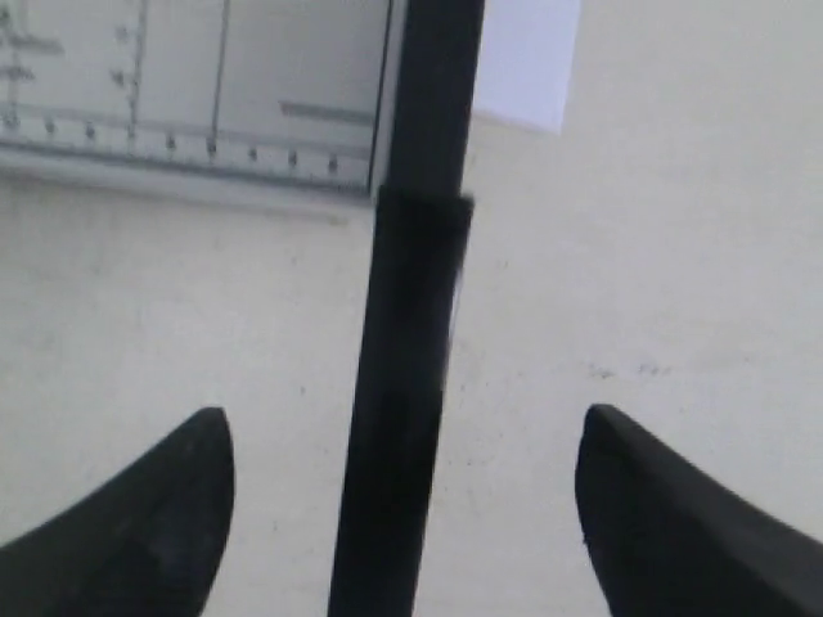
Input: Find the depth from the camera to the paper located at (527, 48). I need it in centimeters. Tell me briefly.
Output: 19.0 cm from the camera.
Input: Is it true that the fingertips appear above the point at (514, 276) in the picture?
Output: No.
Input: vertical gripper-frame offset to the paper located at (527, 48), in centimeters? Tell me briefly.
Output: 7.1 cm up in the tool frame.
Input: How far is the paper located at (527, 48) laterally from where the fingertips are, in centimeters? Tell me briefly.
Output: Roughly 3.7 cm right.
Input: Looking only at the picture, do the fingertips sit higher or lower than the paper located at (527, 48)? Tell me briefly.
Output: In the picture, the fingertips appear lower than the paper located at (527, 48).
